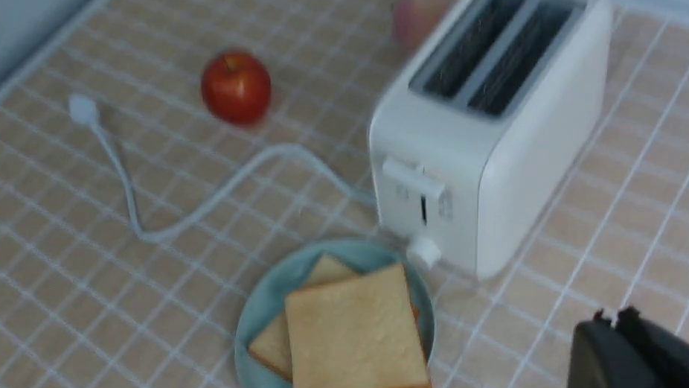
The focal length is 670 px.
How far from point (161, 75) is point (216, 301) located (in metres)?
0.367

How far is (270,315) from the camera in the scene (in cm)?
64.9

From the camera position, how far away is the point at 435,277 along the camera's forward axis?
0.643 m

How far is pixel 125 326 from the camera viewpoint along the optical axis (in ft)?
2.258

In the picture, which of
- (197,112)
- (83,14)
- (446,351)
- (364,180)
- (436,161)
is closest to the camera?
(436,161)

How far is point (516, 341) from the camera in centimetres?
59.1

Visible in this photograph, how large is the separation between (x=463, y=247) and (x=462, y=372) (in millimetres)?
110

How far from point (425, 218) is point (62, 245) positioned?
0.437m

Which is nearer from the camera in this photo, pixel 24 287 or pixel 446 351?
pixel 446 351

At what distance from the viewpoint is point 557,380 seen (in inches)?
22.24

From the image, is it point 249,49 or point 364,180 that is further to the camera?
point 249,49

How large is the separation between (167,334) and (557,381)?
372mm

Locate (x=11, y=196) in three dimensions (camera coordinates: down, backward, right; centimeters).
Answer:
(0.4, -83.5, -40.8)

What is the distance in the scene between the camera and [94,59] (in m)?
0.961

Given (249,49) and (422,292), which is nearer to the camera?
(422,292)

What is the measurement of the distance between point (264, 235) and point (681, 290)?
1.319 feet

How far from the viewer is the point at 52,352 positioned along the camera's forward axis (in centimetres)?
68.8

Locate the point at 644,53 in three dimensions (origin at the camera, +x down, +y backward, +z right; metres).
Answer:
(-0.153, -0.744, 0.329)

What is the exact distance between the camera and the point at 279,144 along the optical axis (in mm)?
784

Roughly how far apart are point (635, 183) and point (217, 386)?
0.445 m

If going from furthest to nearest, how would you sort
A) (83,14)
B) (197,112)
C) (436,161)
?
(83,14) > (197,112) > (436,161)

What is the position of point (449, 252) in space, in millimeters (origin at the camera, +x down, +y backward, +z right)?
(51, -594, 93)

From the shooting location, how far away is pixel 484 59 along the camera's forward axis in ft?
1.824
